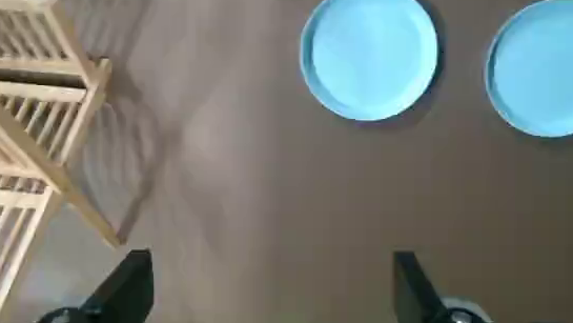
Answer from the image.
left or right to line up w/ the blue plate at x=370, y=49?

Right, that's it.

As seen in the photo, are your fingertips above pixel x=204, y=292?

Yes.

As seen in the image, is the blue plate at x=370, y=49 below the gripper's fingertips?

No.

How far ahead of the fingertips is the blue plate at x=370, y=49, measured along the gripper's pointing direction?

Approx. 42.5 cm.

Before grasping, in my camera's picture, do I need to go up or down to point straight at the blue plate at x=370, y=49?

It has to go up to point at the blue plate at x=370, y=49.

